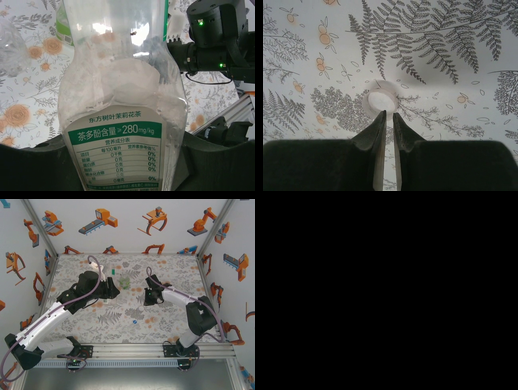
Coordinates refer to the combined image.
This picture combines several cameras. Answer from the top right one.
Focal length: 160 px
To line the gripper up with the white cap at (379, 102), it needs to move 1.3 cm to the left.
Along the gripper's pointing direction, the white cap at (379, 102) lies ahead of the fingertips by 3.4 cm.
